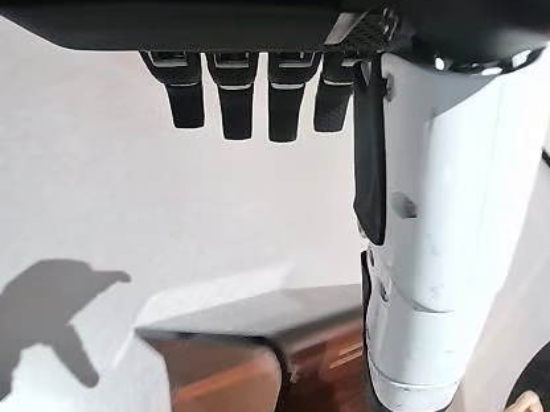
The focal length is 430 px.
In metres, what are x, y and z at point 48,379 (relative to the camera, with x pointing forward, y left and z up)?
(0.550, 0.282, -0.214)

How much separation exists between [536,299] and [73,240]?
1176mm

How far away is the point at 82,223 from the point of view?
640mm

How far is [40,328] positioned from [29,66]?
1.391 ft

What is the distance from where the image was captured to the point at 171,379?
2.049 ft

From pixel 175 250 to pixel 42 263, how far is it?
192 mm

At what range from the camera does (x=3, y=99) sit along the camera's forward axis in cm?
64.7

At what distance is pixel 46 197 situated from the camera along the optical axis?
0.63m

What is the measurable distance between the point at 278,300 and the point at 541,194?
3.817 ft

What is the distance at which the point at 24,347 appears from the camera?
548mm

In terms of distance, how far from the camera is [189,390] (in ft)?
2.08

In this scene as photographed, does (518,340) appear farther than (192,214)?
Yes

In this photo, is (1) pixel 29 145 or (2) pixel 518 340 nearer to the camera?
(1) pixel 29 145

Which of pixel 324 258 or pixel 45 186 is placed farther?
pixel 324 258

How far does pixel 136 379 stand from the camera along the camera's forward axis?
0.60 meters

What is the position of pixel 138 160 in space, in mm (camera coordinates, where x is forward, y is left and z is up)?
(731, 237, 79)

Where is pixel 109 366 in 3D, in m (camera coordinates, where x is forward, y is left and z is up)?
(0.591, 0.222, -0.212)

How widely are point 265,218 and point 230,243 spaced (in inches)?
3.86

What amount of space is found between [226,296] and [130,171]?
26.5 centimetres

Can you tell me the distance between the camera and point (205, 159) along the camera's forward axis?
2.659ft

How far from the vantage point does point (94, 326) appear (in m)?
0.60
